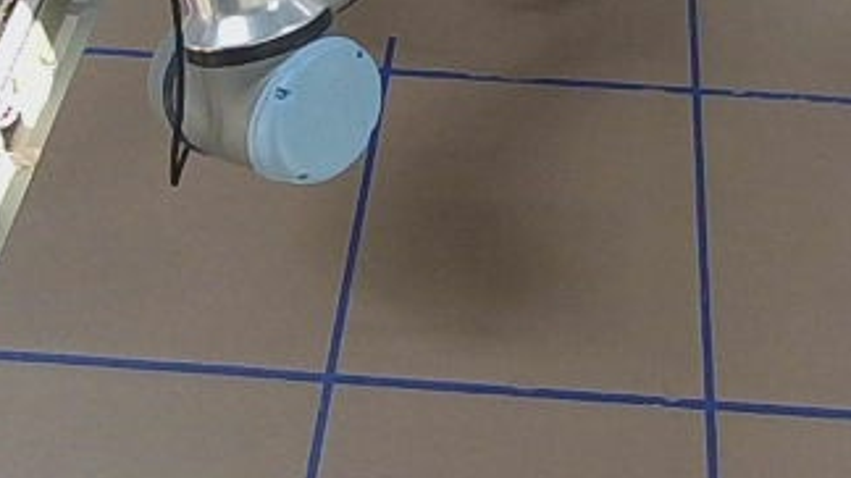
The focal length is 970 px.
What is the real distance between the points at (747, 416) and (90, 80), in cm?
89.1
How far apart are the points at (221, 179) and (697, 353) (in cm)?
58.4
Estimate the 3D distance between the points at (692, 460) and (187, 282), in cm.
57.6
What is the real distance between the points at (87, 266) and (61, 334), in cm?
8.0
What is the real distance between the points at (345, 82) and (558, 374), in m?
0.45
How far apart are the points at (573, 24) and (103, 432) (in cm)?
73.4
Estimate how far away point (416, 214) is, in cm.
113.5
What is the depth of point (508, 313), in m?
1.06
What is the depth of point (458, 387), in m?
1.01
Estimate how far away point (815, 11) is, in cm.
130.9
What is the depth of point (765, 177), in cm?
116.2
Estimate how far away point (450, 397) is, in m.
1.01
